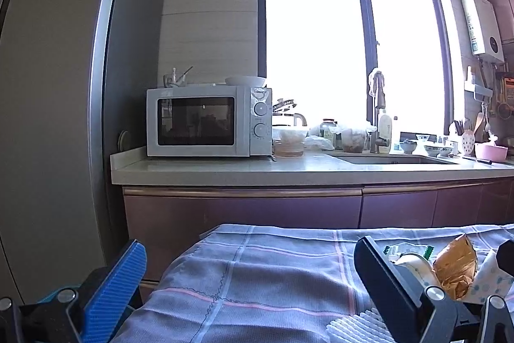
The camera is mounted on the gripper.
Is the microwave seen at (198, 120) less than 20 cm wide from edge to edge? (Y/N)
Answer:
N
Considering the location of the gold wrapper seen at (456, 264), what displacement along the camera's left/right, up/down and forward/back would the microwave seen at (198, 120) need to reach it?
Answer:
right: 42.9 cm; down: 28.1 cm; back: 65.6 cm
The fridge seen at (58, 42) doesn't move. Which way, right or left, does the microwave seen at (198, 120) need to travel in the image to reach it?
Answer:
left
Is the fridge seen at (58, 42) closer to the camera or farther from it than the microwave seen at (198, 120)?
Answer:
closer
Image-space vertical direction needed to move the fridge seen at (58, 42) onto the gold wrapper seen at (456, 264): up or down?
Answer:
down
